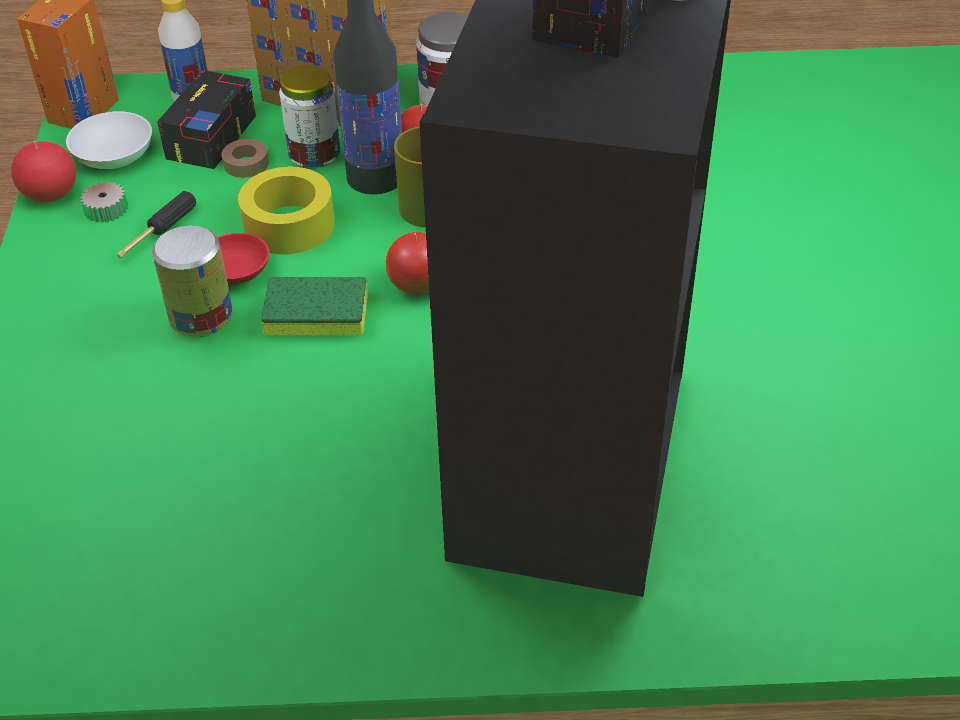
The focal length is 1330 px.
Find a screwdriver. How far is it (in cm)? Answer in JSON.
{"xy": [164, 218], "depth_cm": 164.5}
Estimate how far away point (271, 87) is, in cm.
183.4
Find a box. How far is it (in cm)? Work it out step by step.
Position in the image: (68, 60)
Edges: (32, 71), (106, 49)
Apparent span = sqrt((106 - 32)**2 + (71 - 49)**2) = 77 px
Real span ~ 10.1 cm
Depth = focal length * real span / apparent span = 1330 * 10.1 / 77 = 174.5 cm
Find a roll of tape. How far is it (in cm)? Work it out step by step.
Position in the image: (245, 165)
Edges: (223, 162), (267, 153)
Apparent span = sqrt((267 - 223)**2 + (162 - 153)**2) = 45 px
Real span ~ 5.7 cm
Depth = focal length * real span / apparent span = 1330 * 5.7 / 45 = 168.5 cm
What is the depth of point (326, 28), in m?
1.71
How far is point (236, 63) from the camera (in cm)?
361.7
